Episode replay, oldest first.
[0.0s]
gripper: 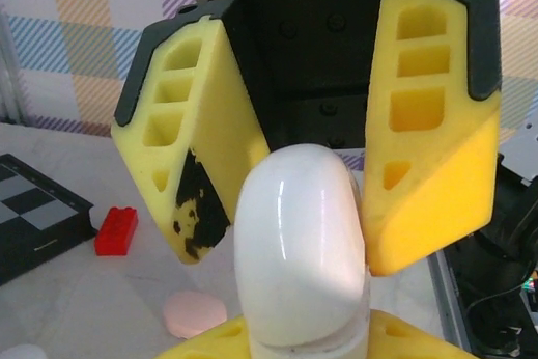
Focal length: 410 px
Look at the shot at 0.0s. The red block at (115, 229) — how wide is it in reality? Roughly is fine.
4 centimetres
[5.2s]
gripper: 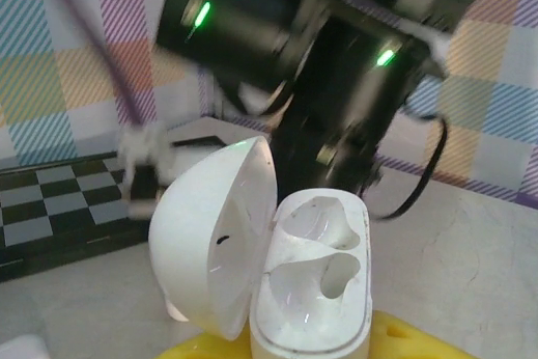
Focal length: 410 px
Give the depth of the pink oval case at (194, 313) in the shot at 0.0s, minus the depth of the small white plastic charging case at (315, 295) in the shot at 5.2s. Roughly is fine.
30 centimetres
